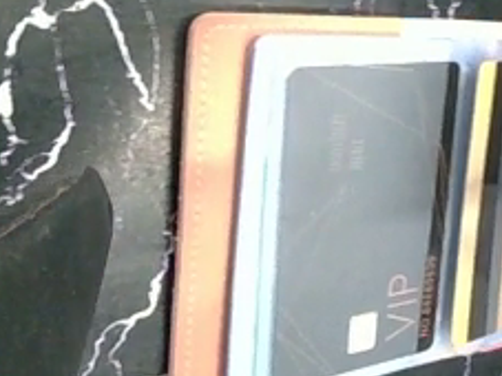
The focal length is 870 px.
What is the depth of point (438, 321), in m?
0.25
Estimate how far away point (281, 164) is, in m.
0.21
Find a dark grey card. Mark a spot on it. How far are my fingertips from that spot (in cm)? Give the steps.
Where the fingertips would meet: pixel (360, 207), depth ≈ 14.9 cm
Dark grey card: pixel (365, 178), depth ≈ 22.6 cm
Forward = object depth - fingertip depth = 22.6 - 14.9 = 7.7 cm
Right of the fingertips ≈ 0.0 cm
Down from the fingertips ≈ 0.2 cm
Distance = √(forward² + right² + down²) = √(7.7² + 0.0² + 0.2²) = 7.7 cm
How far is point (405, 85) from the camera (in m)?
0.23
